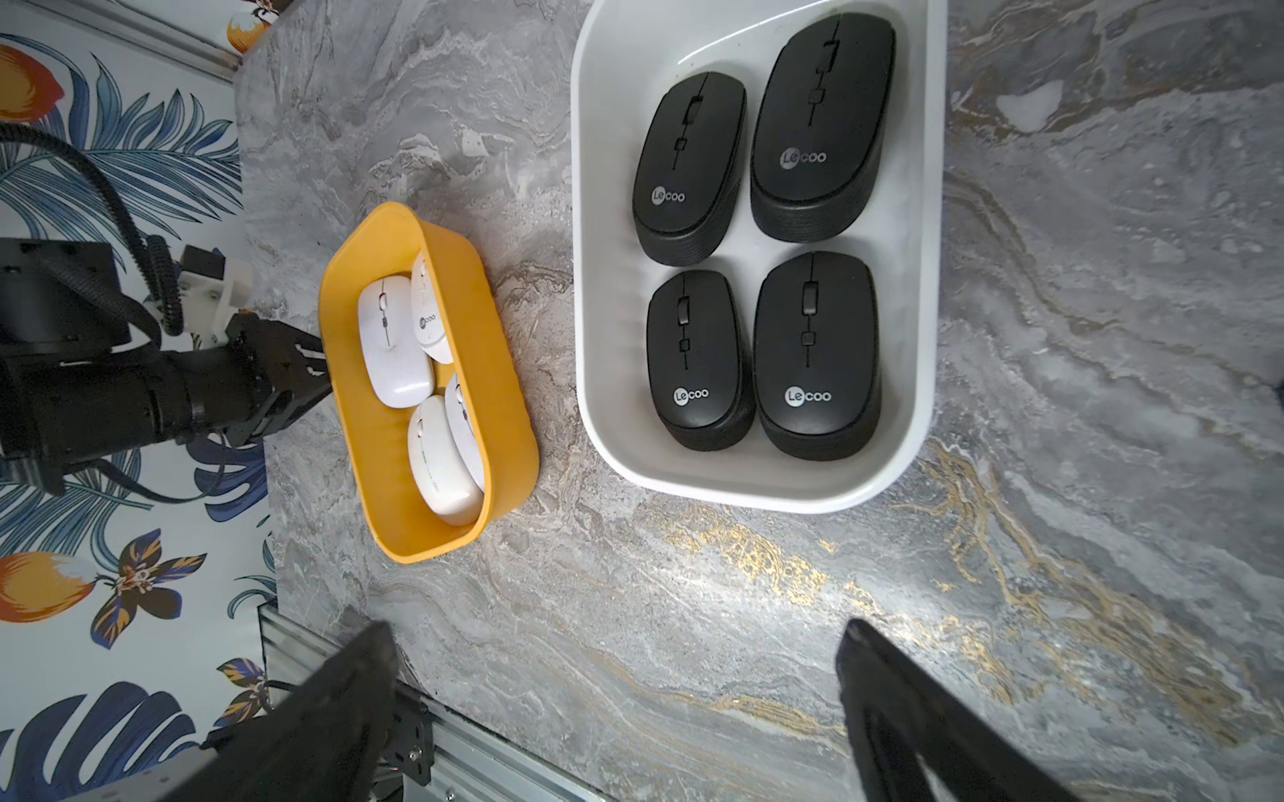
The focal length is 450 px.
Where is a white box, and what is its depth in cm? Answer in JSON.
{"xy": [649, 43], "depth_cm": 25.5}
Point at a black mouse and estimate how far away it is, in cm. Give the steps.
Pixel: (818, 135)
Opposite edges: (758, 117), (882, 136)
Size in pixels = sqrt((882 - 758)**2 + (136 - 117)**2) = 125 px
Real size ~ 5.8 cm
Distance = focal length * real size / size in pixels = 450 * 5.8 / 125 = 20.9 cm
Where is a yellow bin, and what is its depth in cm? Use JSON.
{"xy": [390, 238], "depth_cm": 37.8}
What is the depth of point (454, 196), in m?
0.389
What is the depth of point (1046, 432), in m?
0.199
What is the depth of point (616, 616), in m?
0.325
